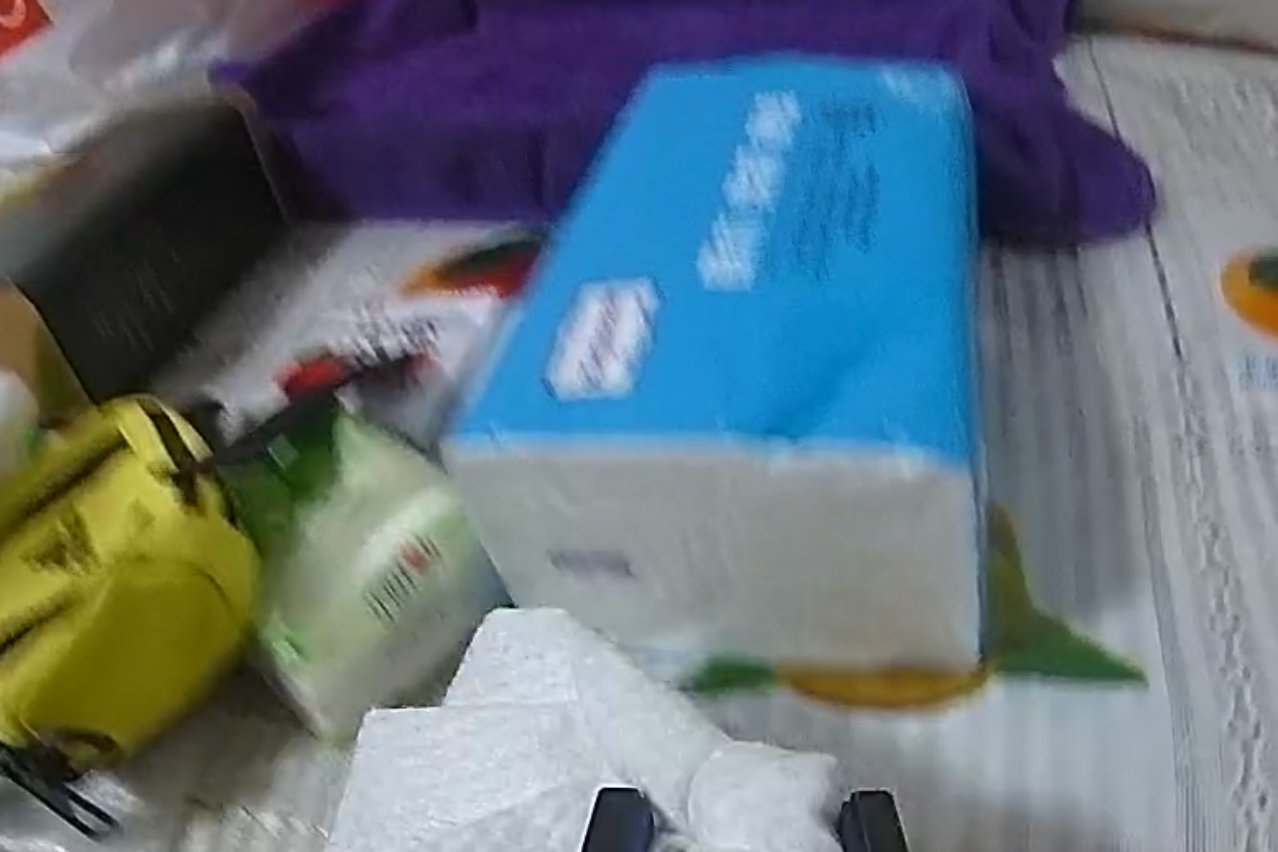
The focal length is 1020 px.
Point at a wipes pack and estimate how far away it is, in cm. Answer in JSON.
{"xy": [718, 442], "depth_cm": 15.3}
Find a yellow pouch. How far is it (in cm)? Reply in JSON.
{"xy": [114, 567], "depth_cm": 15.4}
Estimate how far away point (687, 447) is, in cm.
15.4
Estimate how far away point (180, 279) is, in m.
0.290
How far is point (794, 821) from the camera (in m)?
0.107
